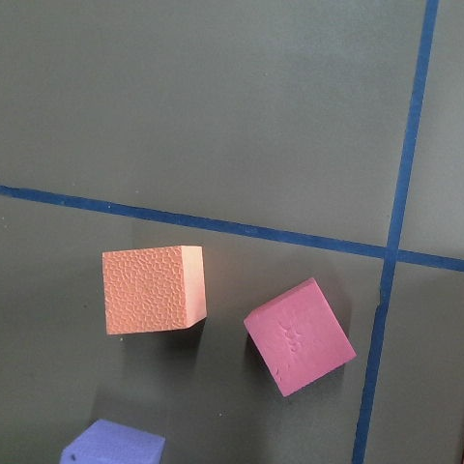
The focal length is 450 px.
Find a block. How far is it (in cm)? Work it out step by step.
Pixel: (298, 335)
Edge pixels: (277, 297), (320, 376)
Apparent size = √((320 - 277)² + (376 - 297)²) = 90 px
True size ≈ 6.3 cm
Distance from the camera = focal length × true size / apparent size = 450 × 6.3 / 90 = 31.5 cm
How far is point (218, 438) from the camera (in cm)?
37.7
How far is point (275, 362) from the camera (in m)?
0.319
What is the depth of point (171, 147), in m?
0.388
